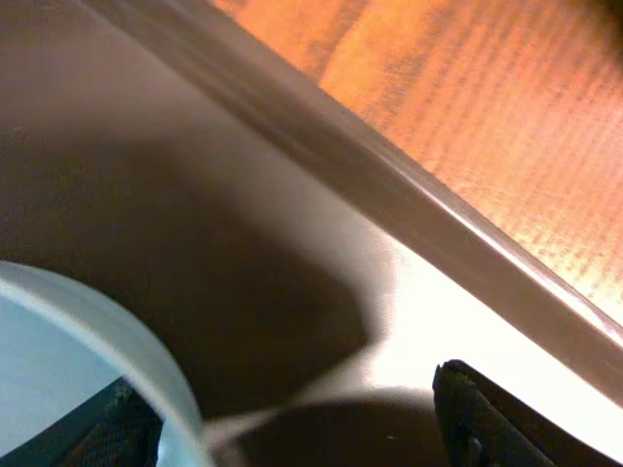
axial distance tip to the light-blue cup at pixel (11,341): 0.007 m
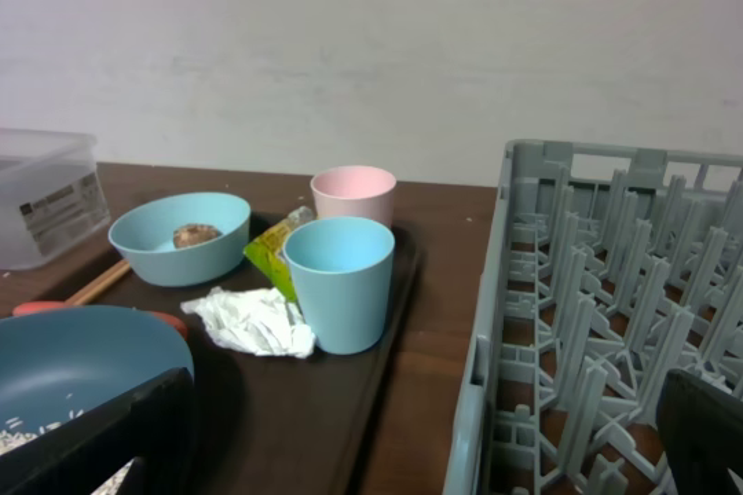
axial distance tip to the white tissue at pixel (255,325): 0.198 m
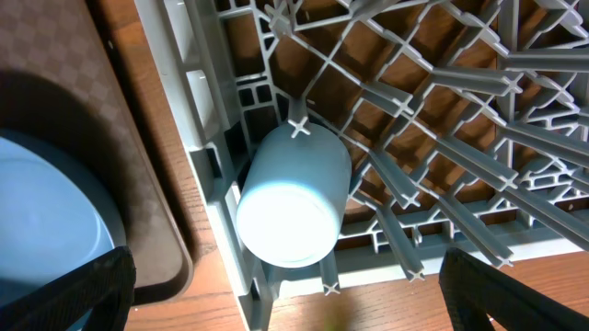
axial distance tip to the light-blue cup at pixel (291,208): 0.058 m
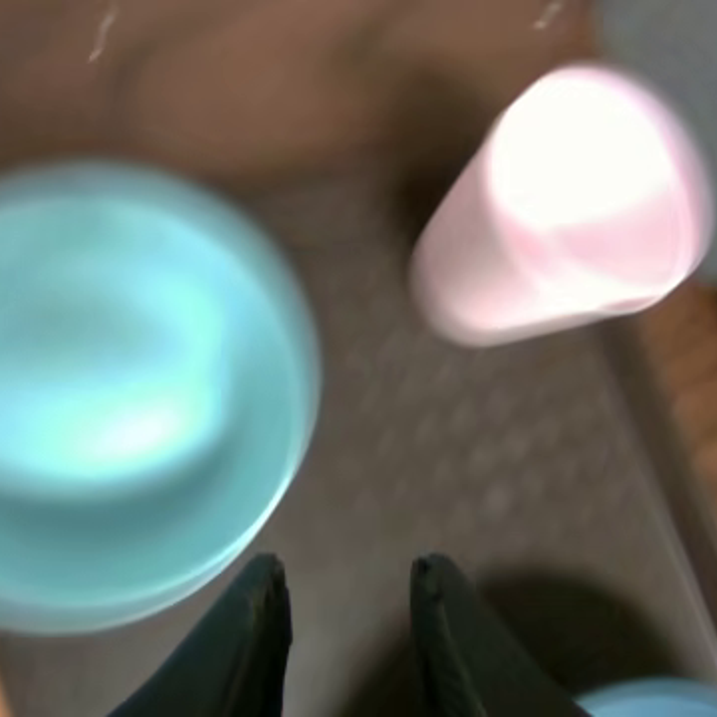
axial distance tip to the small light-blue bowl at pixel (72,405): 0.116 m
